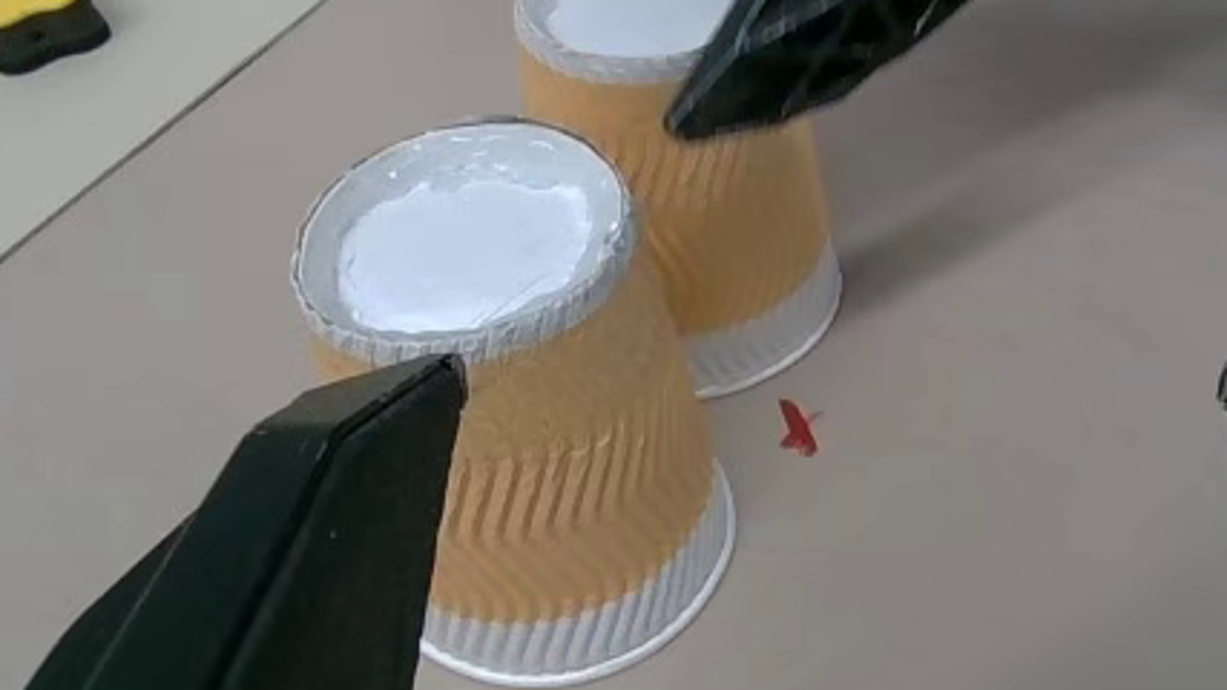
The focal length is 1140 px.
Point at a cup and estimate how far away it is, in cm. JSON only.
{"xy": [481, 240], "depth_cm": 17.1}
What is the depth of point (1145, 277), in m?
0.27
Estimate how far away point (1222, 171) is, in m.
0.29
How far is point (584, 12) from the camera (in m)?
0.21
